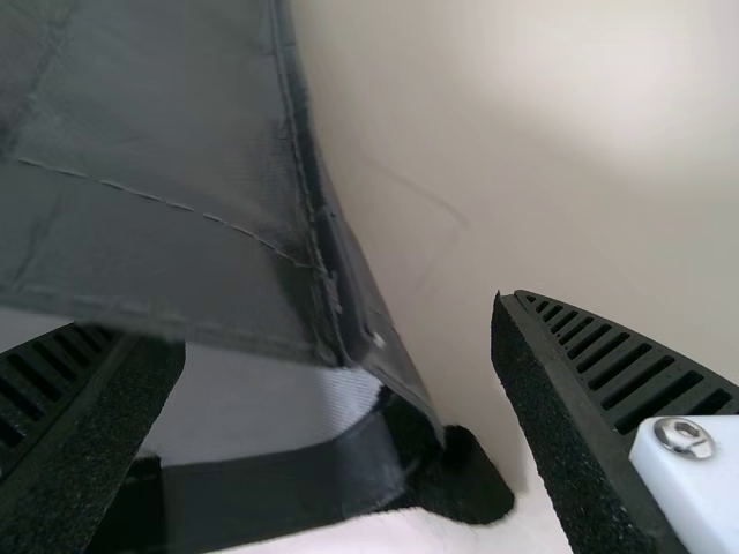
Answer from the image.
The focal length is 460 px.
<question>Depth-wise, which is further back, the spot at pixel (462, 267) or the spot at pixel (359, 42)? Answer in a sentence.</question>
<answer>The farther one is the spot at pixel (359, 42).</answer>
<question>distance from camera to the spot at pixel (417, 354)? Tell me briefly.</question>
<answer>Approximately 17.2 cm.</answer>
<question>Is the spot at pixel (344, 494) more than 9 cm from where the picture was taken?</question>
<answer>yes</answer>
<question>does the spot at pixel (450, 195) exceed 30 cm in distance from the camera</question>
<answer>no</answer>
<question>Estimate the distance between the camera and the spot at pixel (416, 427). Answer in a sentence.</question>
<answer>It's about 16.1 cm away.</answer>
<question>Quick one: depth of the spot at pixel (305, 507)? Tell me briefly.</question>
<answer>Roughly 16.9 cm.</answer>
<question>Say how far the spot at pixel (344, 494) is from the spot at pixel (462, 267). Tell me briefly.</question>
<answer>Estimated: 9.7 cm.</answer>
